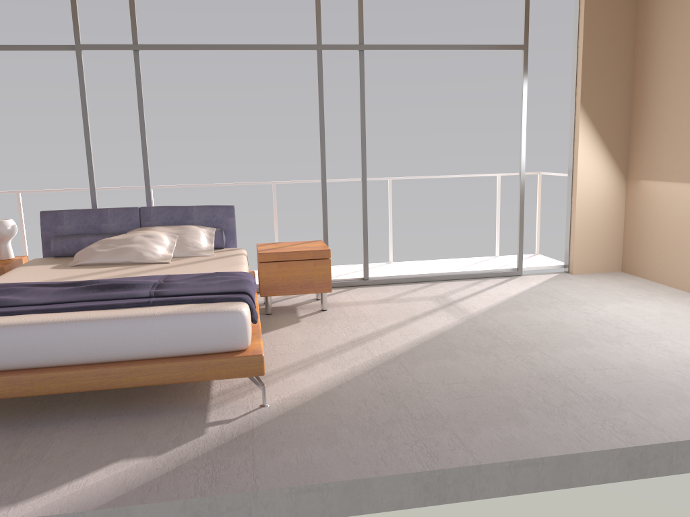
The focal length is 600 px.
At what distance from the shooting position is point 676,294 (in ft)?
18.3

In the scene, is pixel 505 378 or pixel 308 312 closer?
pixel 505 378

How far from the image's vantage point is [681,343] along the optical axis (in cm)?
423

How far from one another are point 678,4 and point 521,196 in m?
2.25

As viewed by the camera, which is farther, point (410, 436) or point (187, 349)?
point (187, 349)

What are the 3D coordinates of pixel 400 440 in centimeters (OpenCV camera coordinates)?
(27, 90, 294)

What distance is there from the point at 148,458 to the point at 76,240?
2.87 meters

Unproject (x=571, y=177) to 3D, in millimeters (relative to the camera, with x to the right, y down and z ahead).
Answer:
(2443, -878, 6459)

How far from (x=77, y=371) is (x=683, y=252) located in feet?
17.4

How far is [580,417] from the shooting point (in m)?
3.13

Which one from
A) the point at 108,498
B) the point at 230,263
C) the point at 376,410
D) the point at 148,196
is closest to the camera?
the point at 108,498

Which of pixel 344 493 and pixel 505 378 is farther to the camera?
pixel 505 378

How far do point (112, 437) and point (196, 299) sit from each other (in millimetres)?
853

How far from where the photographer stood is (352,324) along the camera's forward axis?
4919 millimetres

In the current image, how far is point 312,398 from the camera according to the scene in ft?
11.4

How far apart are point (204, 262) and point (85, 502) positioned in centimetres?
245

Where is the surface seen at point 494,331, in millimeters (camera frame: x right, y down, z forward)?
(1153, 565, 4618)

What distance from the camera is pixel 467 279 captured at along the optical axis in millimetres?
6441

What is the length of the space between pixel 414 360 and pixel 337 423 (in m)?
1.04

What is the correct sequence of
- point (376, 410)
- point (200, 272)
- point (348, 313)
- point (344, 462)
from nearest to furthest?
point (344, 462) < point (376, 410) < point (200, 272) < point (348, 313)

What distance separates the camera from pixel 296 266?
5178mm

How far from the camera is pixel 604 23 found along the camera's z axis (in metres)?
6.11

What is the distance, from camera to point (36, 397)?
3590 mm
